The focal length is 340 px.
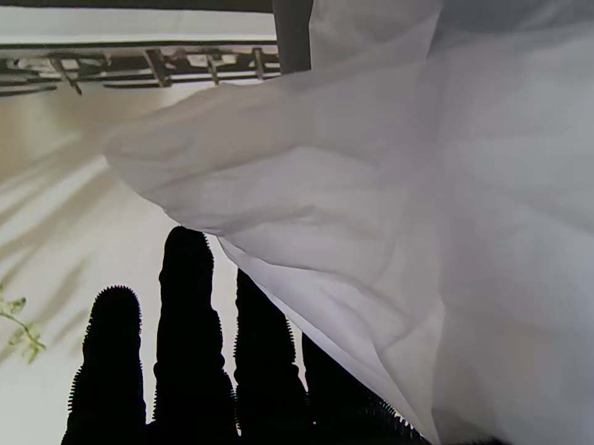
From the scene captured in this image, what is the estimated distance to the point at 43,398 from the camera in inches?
9.28

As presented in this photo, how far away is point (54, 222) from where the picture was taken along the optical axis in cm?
25.5

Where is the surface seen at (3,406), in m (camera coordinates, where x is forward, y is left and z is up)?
(0.224, 0.205, -0.129)

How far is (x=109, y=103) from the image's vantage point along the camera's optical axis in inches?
11.42

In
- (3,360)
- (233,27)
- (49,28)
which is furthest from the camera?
(233,27)

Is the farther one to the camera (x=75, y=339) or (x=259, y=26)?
(x=259, y=26)

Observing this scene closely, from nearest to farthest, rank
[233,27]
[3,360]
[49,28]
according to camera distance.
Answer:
[3,360], [49,28], [233,27]

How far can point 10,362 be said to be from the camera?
0.229 meters

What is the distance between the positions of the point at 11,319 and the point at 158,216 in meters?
0.127

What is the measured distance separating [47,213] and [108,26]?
17.8cm

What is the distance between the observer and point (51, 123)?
10.49 inches

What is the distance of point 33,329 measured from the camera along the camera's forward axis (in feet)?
0.781

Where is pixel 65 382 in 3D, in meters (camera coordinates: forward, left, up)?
(0.244, 0.172, -0.119)

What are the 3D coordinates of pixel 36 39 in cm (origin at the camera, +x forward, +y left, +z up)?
(27.1, 21.6, 15.2)

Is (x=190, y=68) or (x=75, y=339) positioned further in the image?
(x=190, y=68)

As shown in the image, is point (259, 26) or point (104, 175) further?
point (259, 26)

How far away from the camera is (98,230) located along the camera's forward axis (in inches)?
10.56

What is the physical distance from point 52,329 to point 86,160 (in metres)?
0.135

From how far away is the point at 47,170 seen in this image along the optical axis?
259 millimetres

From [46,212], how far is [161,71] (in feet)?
0.536

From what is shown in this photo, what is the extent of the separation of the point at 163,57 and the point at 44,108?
0.374 feet

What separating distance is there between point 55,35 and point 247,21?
7.28 inches

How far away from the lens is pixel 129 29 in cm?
30.7
